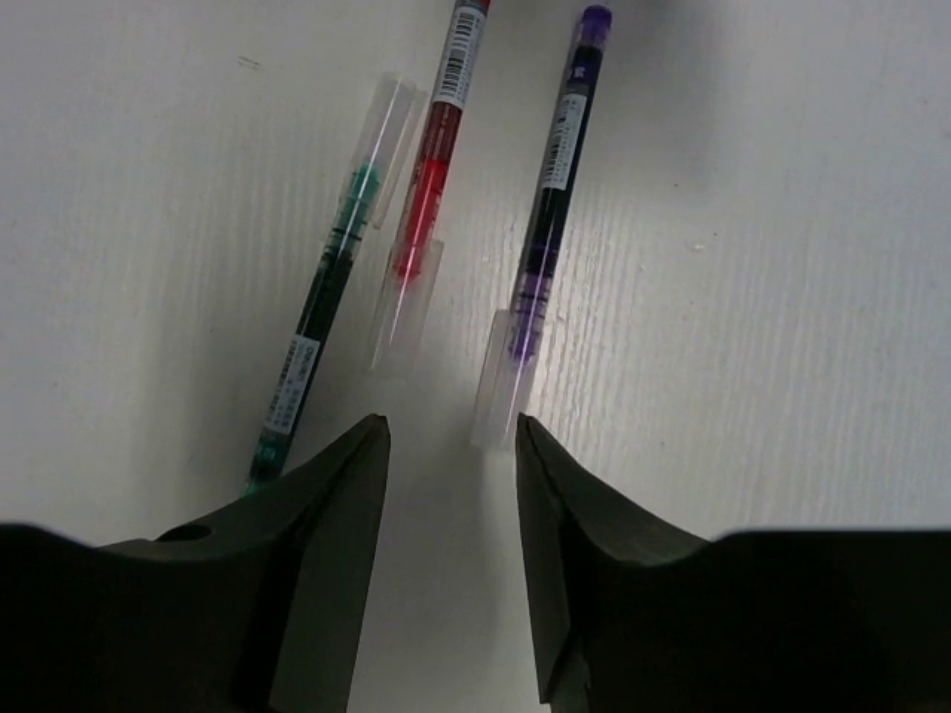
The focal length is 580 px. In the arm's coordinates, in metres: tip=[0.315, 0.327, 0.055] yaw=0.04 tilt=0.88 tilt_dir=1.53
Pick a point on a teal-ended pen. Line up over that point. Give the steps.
Teal-ended pen: at (388, 127)
Going straight down, the gripper lands at: (443, 416)
Gap right in the image ~ -0.018 m
Gap up in the image ~ 0.090 m
Image right, in the arm's axes = (cos(yaw), sin(yaw)) = (cos(0.04), sin(0.04)) = (0.999, 0.040)
Image up, in the arm's axes = (-sin(yaw), cos(yaw)) = (-0.040, 0.999)
Move = gap right * image right + gap up * image up = -0.018 * (0.999, 0.040) + 0.090 * (-0.040, 0.999) = (-0.022, 0.089) m
Target = tip + move = (0.315, 0.327) + (-0.022, 0.089) = (0.293, 0.416) m
Length of the move = sqrt((-0.022)**2 + 0.089**2) = 0.092 m
Already lined up (within 0.02 m)? 0.092 >= 0.02, so no
